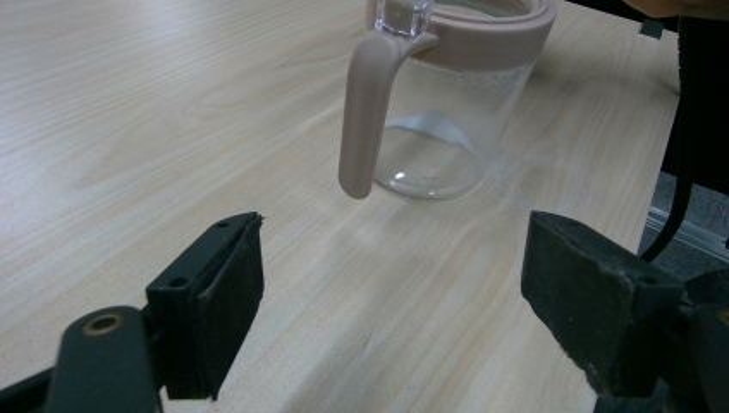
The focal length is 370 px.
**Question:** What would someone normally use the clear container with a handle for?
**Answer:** It is normally used for holding and pouring something, such as a liquid or seasoning.

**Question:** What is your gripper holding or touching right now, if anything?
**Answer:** Nothing; the jaws are empty.

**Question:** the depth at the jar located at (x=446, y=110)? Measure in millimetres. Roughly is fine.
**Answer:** 164 mm

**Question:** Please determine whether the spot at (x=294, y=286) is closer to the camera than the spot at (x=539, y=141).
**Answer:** yes

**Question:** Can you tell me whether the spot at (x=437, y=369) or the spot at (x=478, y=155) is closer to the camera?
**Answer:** the spot at (x=437, y=369)

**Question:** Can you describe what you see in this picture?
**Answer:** A clear container with a beige rim and handle stands on a light wood-grain table, with the two black jaws of my gripper open in front of it.

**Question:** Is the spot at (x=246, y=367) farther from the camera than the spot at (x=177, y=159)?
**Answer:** no

